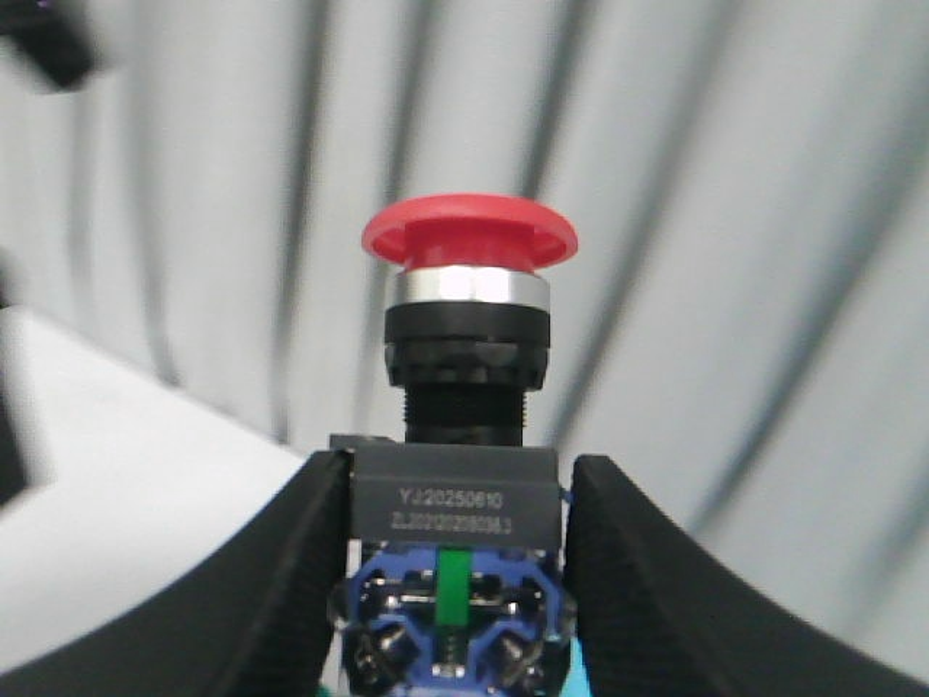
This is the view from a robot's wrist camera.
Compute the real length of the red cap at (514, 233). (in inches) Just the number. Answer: 1.5
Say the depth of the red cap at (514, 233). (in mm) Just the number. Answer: 123
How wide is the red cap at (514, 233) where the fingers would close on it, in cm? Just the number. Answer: 1.2
